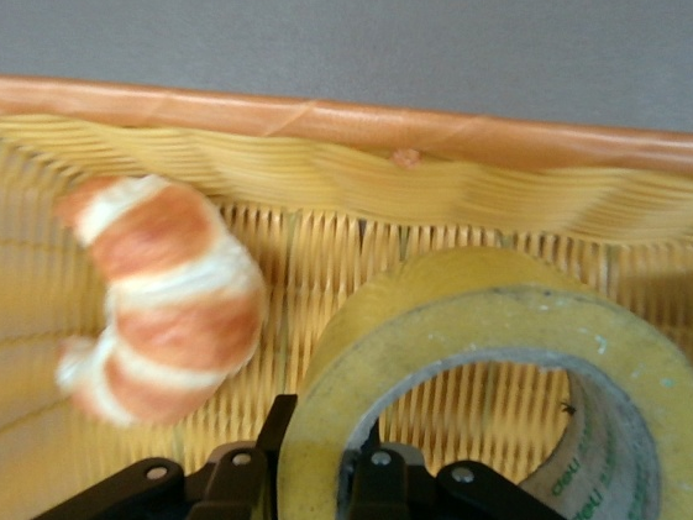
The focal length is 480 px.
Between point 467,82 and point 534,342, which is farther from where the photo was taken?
point 467,82

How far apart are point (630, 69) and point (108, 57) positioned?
0.696 ft

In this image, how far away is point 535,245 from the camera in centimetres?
19.4

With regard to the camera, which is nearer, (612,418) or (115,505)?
(115,505)

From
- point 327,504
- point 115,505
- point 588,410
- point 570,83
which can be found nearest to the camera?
point 115,505

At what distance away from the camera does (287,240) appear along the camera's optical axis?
0.665 feet

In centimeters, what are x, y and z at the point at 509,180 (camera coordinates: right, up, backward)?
(5.1, 2.5, -14.7)

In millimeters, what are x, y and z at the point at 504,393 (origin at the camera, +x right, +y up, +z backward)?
(70, -59, -211)

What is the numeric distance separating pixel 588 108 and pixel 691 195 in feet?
0.209

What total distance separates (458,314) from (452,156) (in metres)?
0.055

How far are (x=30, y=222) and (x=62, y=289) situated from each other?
0.102ft

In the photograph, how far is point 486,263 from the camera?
120mm

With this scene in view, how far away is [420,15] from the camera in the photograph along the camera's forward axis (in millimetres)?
187

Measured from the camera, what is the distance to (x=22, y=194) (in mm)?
180

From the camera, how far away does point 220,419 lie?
0.223 m

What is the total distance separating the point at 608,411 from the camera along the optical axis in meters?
0.127

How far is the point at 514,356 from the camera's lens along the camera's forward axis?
10.6 cm

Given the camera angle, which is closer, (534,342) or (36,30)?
(534,342)

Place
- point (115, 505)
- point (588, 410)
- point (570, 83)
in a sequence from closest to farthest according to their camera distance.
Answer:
point (115, 505) < point (588, 410) < point (570, 83)

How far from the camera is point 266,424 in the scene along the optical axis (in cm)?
14.0

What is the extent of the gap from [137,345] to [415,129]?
11.8 cm

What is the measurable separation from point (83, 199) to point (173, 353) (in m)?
0.066

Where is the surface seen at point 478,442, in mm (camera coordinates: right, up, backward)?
(60, -83, -215)
